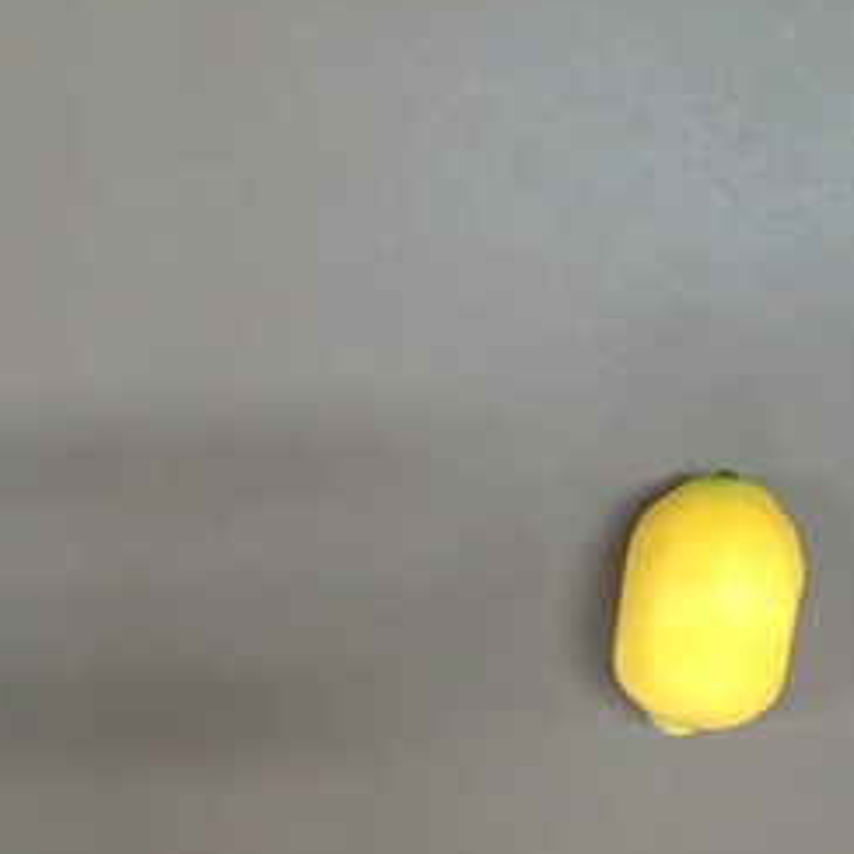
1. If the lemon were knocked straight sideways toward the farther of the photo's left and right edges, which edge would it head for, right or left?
left
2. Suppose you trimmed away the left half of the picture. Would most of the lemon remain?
yes
